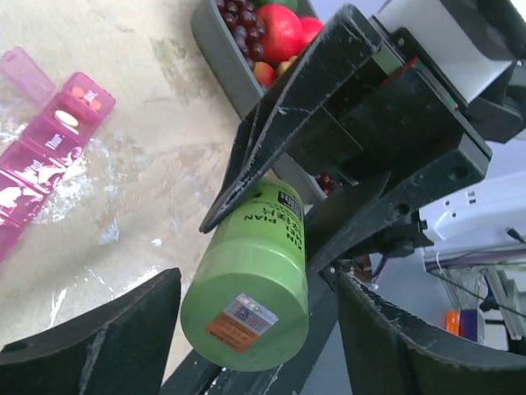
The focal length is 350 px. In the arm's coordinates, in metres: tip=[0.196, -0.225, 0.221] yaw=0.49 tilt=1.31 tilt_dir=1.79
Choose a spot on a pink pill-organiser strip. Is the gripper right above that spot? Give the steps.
Pink pill-organiser strip: pixel (31, 166)
Spot straight below the gripper: (257, 274)
Error right in the picture ≈ -0.063 m
Error up in the picture ≈ 0.097 m
Picture right, in the arm's axes = (cos(yaw), sin(yaw)) = (cos(0.49), sin(0.49)) = (0.882, 0.471)
Picture up, in the arm's axes = (-sin(yaw), cos(yaw)) = (-0.471, 0.882)
Move = error right × picture right + error up × picture up = -0.063 × (0.882, 0.471) + 0.097 × (-0.471, 0.882) = (-0.101, 0.056) m
Target = tip + move = (0.196, -0.225) + (-0.101, 0.056) = (0.095, -0.169) m
Length of the move = √((-0.101)² + 0.056²) = 0.115 m
Lined up (within 0.02 m)? 0.115 ≥ 0.02, so no
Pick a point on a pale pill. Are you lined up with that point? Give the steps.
Pale pill: pixel (66, 119)
Spot straight below the gripper: (257, 274)
Error right in the picture ≈ -0.046 m
Error up in the picture ≈ 0.155 m
Picture right, in the arm's axes = (cos(yaw), sin(yaw)) = (cos(0.49), sin(0.49)) = (0.882, 0.471)
Picture up, in the arm's axes = (-sin(yaw), cos(yaw)) = (-0.471, 0.882)
Move = error right × picture right + error up × picture up = -0.046 × (0.882, 0.471) + 0.155 × (-0.471, 0.882) = (-0.114, 0.115) m
Target = tip + move = (0.196, -0.225) + (-0.114, 0.115) = (0.082, -0.110) m
Length of the move = √((-0.114)² + 0.115²) = 0.162 m
Lined up (within 0.02 m)? 0.162 ≥ 0.02, so no
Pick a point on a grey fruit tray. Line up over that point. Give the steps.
Grey fruit tray: pixel (215, 42)
Spot straight below the gripper: (257, 274)
Error right in the picture ≈ 0.079 m (measured in the arm's xy plane; from this camera angle, the point appears left of the landing spot)
Error up in the picture ≈ 0.316 m
Picture right, in the arm's axes = (cos(yaw), sin(yaw)) = (cos(0.49), sin(0.49)) = (0.882, 0.471)
Picture up, in the arm's axes = (-sin(yaw), cos(yaw)) = (-0.471, 0.882)
Move = error right × picture right + error up × picture up = 0.079 × (0.882, 0.471) + 0.316 × (-0.471, 0.882) = (-0.079, 0.316) m
Target = tip + move = (0.196, -0.225) + (-0.079, 0.316) = (0.117, 0.091) m
Length of the move = √((-0.079)² + 0.316²) = 0.326 m
Lined up before the move (within 0.02 m)? 0.326 ≥ 0.02, so no
